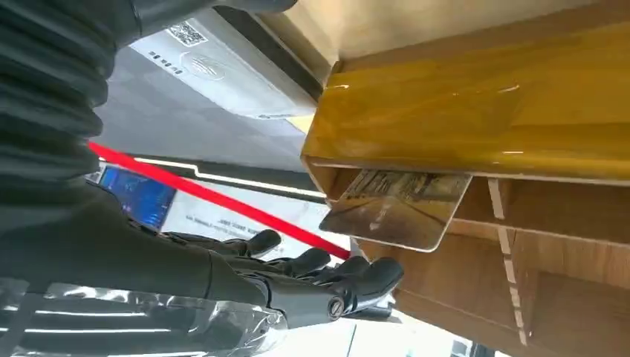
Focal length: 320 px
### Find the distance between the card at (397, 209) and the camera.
About 0.129 m

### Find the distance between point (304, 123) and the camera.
About 0.319 m

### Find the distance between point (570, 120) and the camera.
About 0.107 m

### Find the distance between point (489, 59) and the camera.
About 0.134 m

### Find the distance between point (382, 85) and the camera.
About 0.169 m

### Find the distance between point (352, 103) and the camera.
About 0.178 m

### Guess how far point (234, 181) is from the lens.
About 4.703 m

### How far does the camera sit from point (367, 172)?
About 0.160 m

